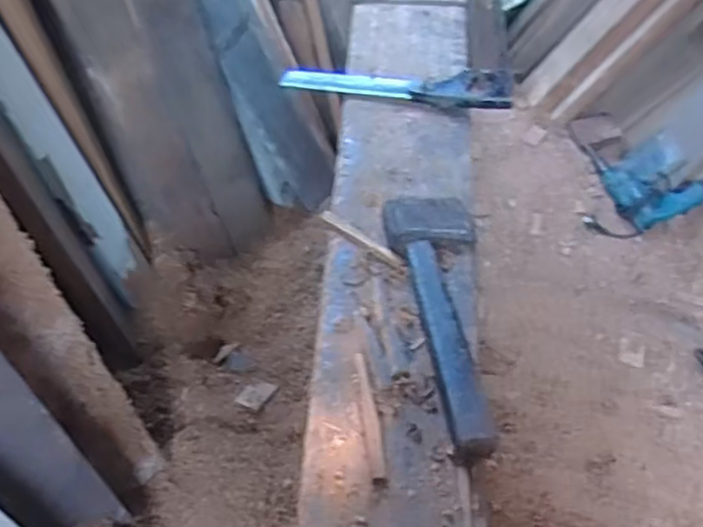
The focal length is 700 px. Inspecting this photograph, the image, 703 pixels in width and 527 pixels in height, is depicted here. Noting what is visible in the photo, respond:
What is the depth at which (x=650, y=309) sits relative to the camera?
149.8cm

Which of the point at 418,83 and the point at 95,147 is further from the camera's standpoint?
the point at 95,147

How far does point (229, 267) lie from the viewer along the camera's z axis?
4.863 feet

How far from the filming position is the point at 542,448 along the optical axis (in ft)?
4.367

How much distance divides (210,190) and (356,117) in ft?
1.555

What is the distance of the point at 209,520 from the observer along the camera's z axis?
109.4cm

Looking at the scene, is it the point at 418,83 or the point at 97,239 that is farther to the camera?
the point at 97,239

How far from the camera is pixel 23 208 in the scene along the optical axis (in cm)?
103.6

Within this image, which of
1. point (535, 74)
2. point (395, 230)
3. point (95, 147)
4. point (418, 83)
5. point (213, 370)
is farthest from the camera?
point (535, 74)

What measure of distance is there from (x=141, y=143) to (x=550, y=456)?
3.118 feet

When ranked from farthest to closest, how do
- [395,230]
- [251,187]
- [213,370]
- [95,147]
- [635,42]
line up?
[635,42], [251,187], [213,370], [95,147], [395,230]

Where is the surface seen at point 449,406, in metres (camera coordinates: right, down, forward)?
(0.097, 0.142, 0.691)

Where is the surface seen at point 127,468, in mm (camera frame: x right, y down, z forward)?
(-347, 317, 1075)

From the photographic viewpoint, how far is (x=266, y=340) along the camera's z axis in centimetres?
138.0

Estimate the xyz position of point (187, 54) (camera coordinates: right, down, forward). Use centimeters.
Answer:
(-29.4, -37.5, 124.6)

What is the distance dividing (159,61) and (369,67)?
14.96 inches

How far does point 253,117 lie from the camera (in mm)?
1423

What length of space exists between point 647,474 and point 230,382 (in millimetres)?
786

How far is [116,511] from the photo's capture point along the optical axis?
0.985m

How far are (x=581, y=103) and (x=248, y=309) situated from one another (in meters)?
0.996

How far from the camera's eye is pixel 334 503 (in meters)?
0.658

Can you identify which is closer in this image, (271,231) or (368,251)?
(368,251)

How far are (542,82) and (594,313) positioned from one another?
64.4cm
